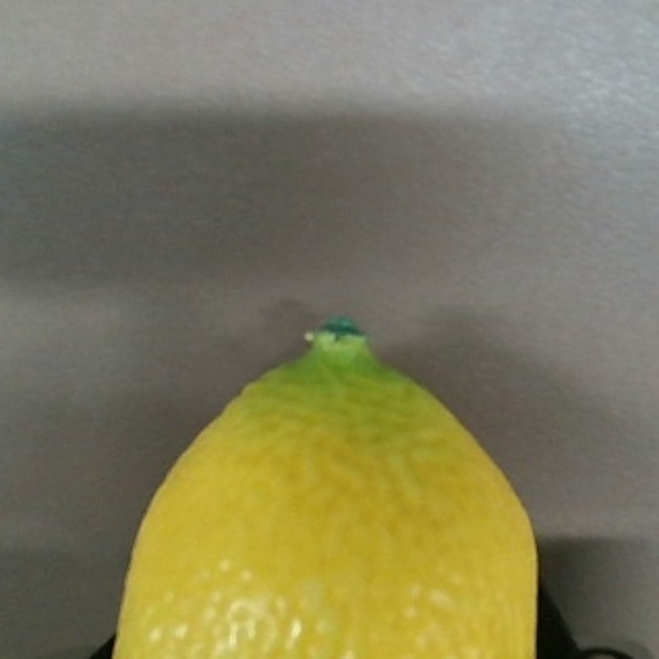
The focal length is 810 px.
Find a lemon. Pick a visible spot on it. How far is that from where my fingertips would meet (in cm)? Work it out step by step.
Where the fingertips would meet: at (358, 585), depth ≈ 16.4 cm
Lemon: at (326, 631), depth ≈ 9.5 cm
Forward = object depth - fingertip depth = 9.5 - 16.4 = -6.9 cm
Right of the fingertips ≈ 0.1 cm
Down from the fingertips ≈ -1.9 cm
Straight-line distance = sqrt(forward^2 + right^2 + down^2) = sqrt((-6.9)^2 + 0.1^2 + (-1.9)^2) = 7.2 cm
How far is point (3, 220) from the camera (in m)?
0.138
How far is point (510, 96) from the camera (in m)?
0.132
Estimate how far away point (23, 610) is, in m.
0.154
